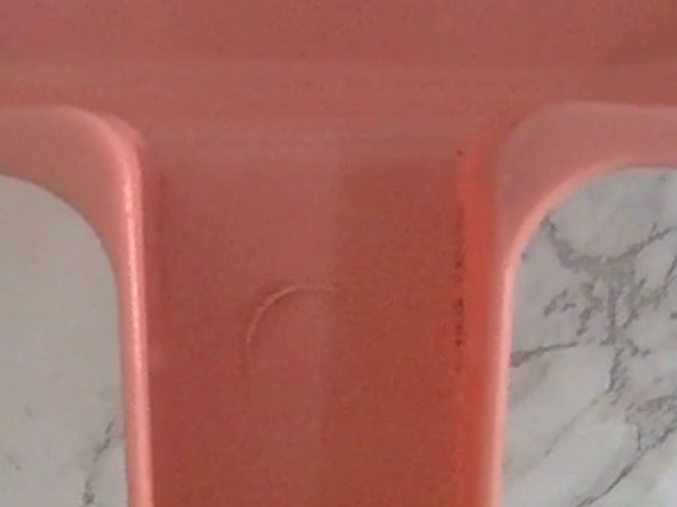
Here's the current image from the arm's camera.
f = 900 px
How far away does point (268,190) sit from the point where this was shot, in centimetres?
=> 6.3 centimetres
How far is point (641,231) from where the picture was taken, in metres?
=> 0.137 metres
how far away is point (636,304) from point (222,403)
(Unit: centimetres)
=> 9.8 centimetres
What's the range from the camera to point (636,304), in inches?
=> 5.6 inches
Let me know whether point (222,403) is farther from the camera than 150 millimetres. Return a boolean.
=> false
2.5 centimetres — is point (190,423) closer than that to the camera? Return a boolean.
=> false
